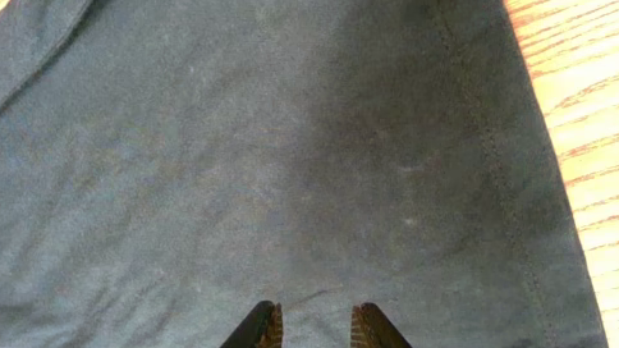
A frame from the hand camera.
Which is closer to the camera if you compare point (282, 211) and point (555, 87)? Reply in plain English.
Point (555, 87) is the nearer one.

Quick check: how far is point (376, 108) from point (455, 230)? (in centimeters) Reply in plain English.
The distance is about 6.0 cm.

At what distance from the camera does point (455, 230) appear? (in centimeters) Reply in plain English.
Point (455, 230) sits about 16.7 cm away.

